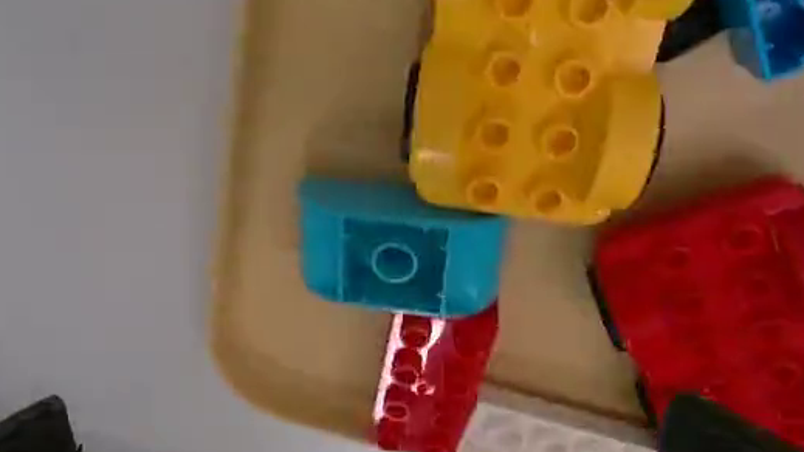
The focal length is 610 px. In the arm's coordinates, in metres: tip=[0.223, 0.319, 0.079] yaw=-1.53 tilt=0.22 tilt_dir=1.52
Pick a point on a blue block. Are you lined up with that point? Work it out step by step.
Blue block: at (386, 249)
Spot straight below the gripper: (431, 212)
Error right in the picture ~ -0.013 m
Error up in the picture ~ -0.014 m
Picture right, in the arm's axes = (cos(yaw), sin(yaw)) = (cos(-1.53), sin(-1.53)) = (0.041, -0.999)
Picture up, in the arm's axes = (-sin(yaw), cos(yaw)) = (0.999, 0.041)
Move = error right * picture right + error up * picture up = -0.013 * (0.041, -0.999) + (-0.014) * (0.999, 0.041) = (-0.015, 0.012) m
Target = tip + move = (0.223, 0.319) + (-0.015, 0.012) = (0.208, 0.331) m
Length of the move = sqrt((-0.015)**2 + 0.012**2) = 0.019 m
Lined up (within 0.02 m)? 0.019 < 0.02, so yes
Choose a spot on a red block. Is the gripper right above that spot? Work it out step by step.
Red block: at (434, 369)
Spot straight below the gripper: (431, 212)
Error right in the picture ~ 0.003 m
Error up in the picture ~ -0.060 m
Picture right, in the arm's axes = (cos(yaw), sin(yaw)) = (cos(-1.53), sin(-1.53)) = (0.041, -0.999)
Picture up, in the arm's axes = (-sin(yaw), cos(yaw)) = (0.999, 0.041)
Move = error right * picture right + error up * picture up = 0.003 * (0.041, -0.999) + (-0.060) * (0.999, 0.041) = (-0.060, -0.005) m
Target = tip + move = (0.223, 0.319) + (-0.060, -0.005) = (0.163, 0.314) m
Length of the move = sqrt((-0.060)**2 + (-0.005)**2) = 0.060 m
Lined up (within 0.02 m)? 0.060 >= 0.02, so no
